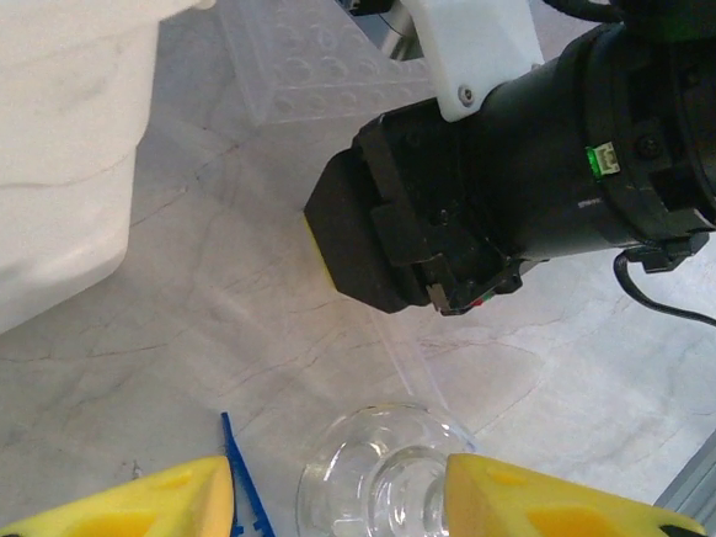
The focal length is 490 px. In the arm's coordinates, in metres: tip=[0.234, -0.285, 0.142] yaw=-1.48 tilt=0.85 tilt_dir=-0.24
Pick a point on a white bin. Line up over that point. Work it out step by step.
White bin: at (49, 76)
Where the gripper would land: (235, 474)
Error right in the image ≈ -0.055 m
Error up in the image ≈ 0.058 m
Image right, in the arm's axes = (cos(yaw), sin(yaw)) = (cos(-1.48), sin(-1.48)) = (0.091, -0.996)
Image up, in the arm's axes = (-sin(yaw), cos(yaw)) = (0.996, 0.091)
Move = error right × image right + error up × image up = -0.055 × (0.091, -0.996) + 0.058 × (0.996, 0.091) = (0.053, 0.060) m
Target = tip + move = (0.234, -0.285) + (0.053, 0.060) = (0.287, -0.225) m
Distance to move = √(0.053² + 0.060²) = 0.080 m
Lined up already (within 0.02 m)? 0.080 ≥ 0.02, so no
